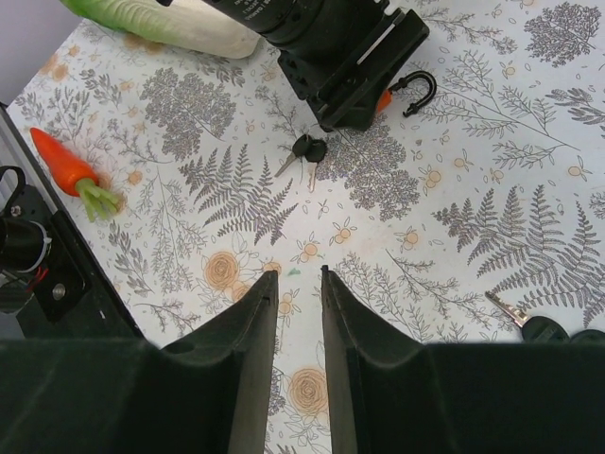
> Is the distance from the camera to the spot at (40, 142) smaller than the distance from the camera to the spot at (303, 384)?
No.
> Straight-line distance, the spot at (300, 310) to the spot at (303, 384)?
Roughly 0.065 m in a straight line.
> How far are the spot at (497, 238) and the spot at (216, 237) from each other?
Straight line: 0.270 m.
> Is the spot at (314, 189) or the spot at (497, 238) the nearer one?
It looks like the spot at (497, 238) is nearer.
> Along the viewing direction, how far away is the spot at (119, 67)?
Approximately 0.506 m.
